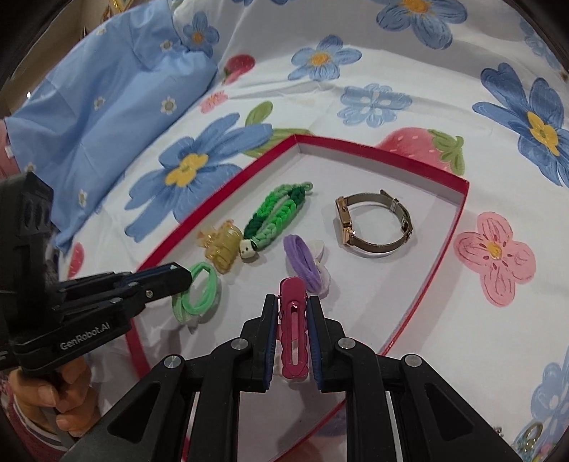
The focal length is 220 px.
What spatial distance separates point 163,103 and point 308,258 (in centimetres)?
54.5

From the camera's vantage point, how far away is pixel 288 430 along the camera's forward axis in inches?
3.58

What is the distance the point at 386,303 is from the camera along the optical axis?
126 mm

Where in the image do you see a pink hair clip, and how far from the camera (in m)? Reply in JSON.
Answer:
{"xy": [292, 321], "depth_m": 0.117}

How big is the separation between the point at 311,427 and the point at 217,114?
0.495 metres

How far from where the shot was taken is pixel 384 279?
5.42 inches

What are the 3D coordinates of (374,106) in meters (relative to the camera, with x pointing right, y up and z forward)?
(0.128, 0.183, 0.266)

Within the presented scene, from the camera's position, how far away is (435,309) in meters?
0.111

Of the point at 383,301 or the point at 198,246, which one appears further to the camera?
the point at 198,246

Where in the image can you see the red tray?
(461, 199)

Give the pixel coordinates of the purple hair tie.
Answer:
(305, 260)

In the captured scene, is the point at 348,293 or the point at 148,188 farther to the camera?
the point at 148,188

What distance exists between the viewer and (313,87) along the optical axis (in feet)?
1.050

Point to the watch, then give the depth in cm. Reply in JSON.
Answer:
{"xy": [375, 228], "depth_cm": 16.5}

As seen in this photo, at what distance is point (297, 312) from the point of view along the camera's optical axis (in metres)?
0.118

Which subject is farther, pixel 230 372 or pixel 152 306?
pixel 152 306

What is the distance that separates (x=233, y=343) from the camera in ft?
0.245

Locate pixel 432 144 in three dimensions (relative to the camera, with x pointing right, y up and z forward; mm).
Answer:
(160, 98, 189)

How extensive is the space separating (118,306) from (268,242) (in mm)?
130

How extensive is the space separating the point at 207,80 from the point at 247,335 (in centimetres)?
64.2

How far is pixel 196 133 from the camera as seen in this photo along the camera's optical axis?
15.31 inches
